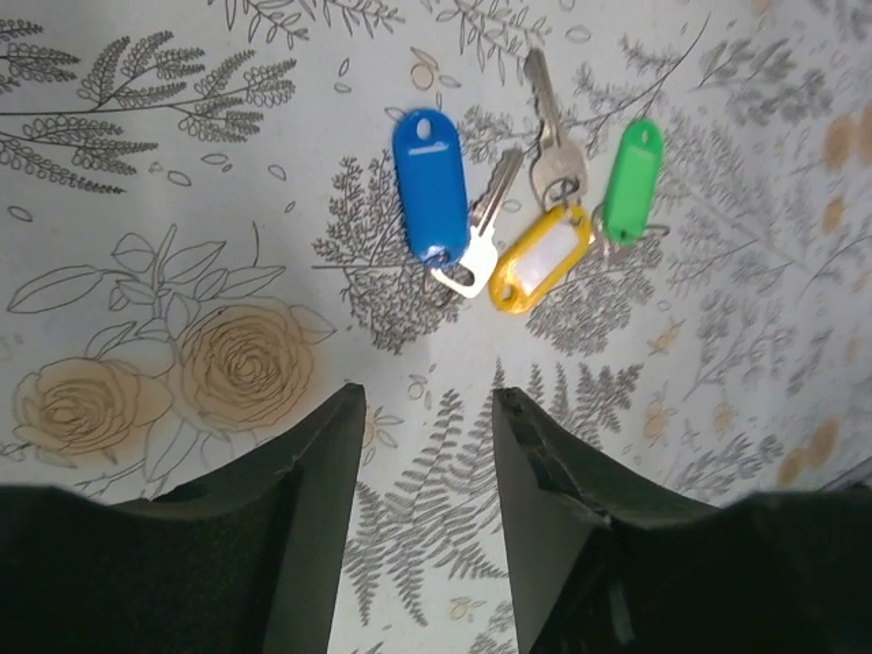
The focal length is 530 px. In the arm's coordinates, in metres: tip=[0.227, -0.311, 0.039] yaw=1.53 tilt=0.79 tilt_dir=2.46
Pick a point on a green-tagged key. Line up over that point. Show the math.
Green-tagged key: at (634, 173)
Spot straight below the gripper: (379, 370)
Error right in the image: about 0.107 m
Error up in the image: about 0.064 m
Image right, in the arm's axes = (cos(yaw), sin(yaw)) = (cos(1.53), sin(1.53)) = (0.041, 0.999)
Image up, in the arm's axes = (-sin(yaw), cos(yaw)) = (-0.999, 0.041)
Move = error right * image right + error up * image up = 0.107 * (0.041, 0.999) + 0.064 * (-0.999, 0.041) = (-0.060, 0.110) m
Goal = tip + move = (0.227, -0.311) + (-0.060, 0.110) = (0.167, -0.201) m
Length of the move = sqrt((-0.060)^2 + 0.110^2) = 0.125 m
Lined up to begin with (within 0.02 m)? 0.125 >= 0.02, so no
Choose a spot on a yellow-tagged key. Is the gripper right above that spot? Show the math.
Yellow-tagged key: at (555, 244)
Spot straight below the gripper: (379, 370)
Error right in the image: about 0.069 m
Error up in the image: about 0.039 m
Image right, in the arm's axes = (cos(yaw), sin(yaw)) = (cos(1.53), sin(1.53)) = (0.041, 0.999)
Image up, in the arm's axes = (-sin(yaw), cos(yaw)) = (-0.999, 0.041)
Move = error right * image right + error up * image up = 0.069 * (0.041, 0.999) + 0.039 * (-0.999, 0.041) = (-0.036, 0.071) m
Goal = tip + move = (0.227, -0.311) + (-0.036, 0.071) = (0.191, -0.240) m
Length of the move = sqrt((-0.036)^2 + 0.071^2) = 0.080 m
Lined up (within 0.02 m)? 0.080 >= 0.02, so no
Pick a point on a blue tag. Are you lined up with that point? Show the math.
Blue tag: at (428, 157)
Spot straight below the gripper: (379, 370)
Error right in the image: about 0.016 m
Error up in the image: about 0.067 m
Image right, in the arm's axes = (cos(yaw), sin(yaw)) = (cos(1.53), sin(1.53)) = (0.041, 0.999)
Image up, in the arm's axes = (-sin(yaw), cos(yaw)) = (-0.999, 0.041)
Move = error right * image right + error up * image up = 0.016 * (0.041, 0.999) + 0.067 * (-0.999, 0.041) = (-0.066, 0.019) m
Goal = tip + move = (0.227, -0.311) + (-0.066, 0.019) = (0.161, -0.292) m
Length of the move = sqrt((-0.066)^2 + 0.019^2) = 0.069 m
Lined up (within 0.02 m)? 0.069 >= 0.02, so no
